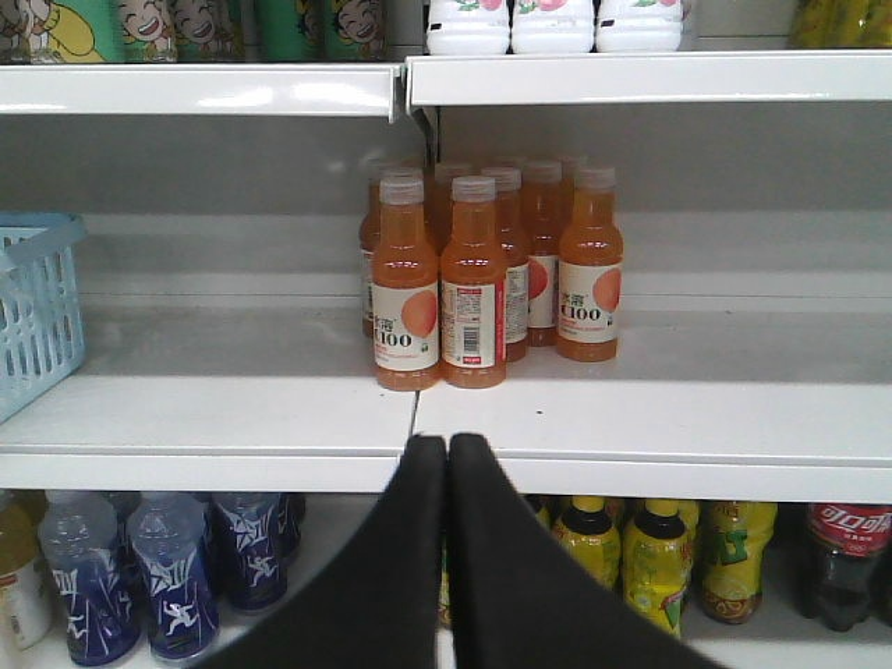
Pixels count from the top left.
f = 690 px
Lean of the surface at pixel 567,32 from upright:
3°
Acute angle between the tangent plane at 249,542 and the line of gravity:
2°
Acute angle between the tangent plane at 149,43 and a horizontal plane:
86°
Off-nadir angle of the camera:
67°
